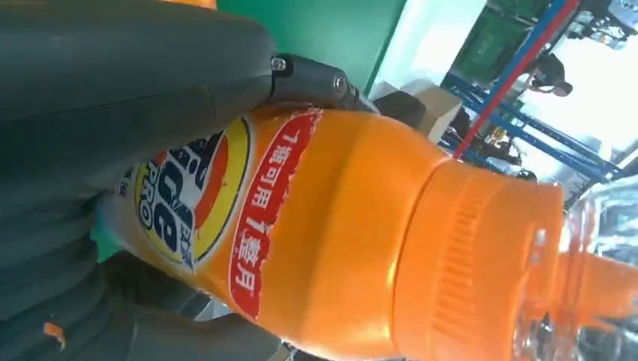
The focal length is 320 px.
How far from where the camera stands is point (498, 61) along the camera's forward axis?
7.352 feet

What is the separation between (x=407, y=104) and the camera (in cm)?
83.4

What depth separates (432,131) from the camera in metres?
1.12

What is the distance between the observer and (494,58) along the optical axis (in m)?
2.22

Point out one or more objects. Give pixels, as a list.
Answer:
- bottle (338, 249)
